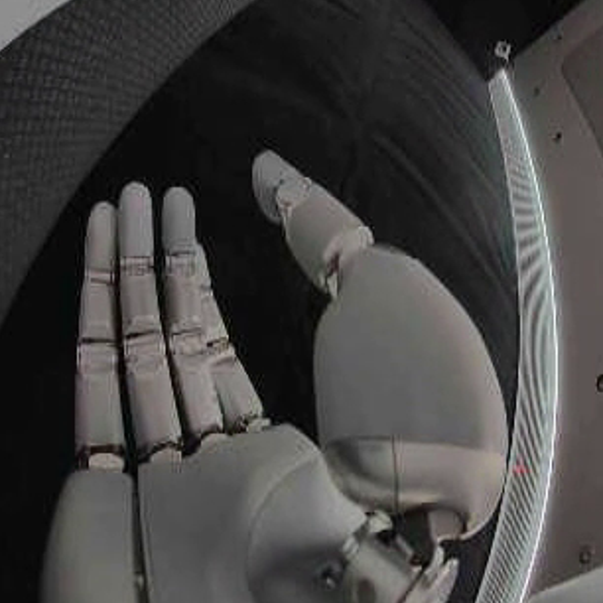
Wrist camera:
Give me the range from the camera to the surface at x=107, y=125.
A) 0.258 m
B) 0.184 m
B) 0.184 m

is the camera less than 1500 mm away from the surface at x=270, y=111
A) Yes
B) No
A) Yes

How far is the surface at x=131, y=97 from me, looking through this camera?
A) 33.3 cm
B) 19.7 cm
B) 19.7 cm

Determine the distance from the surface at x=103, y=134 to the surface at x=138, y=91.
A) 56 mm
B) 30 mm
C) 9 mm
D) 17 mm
A) 56 mm

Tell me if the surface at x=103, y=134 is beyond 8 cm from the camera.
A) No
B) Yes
B) Yes

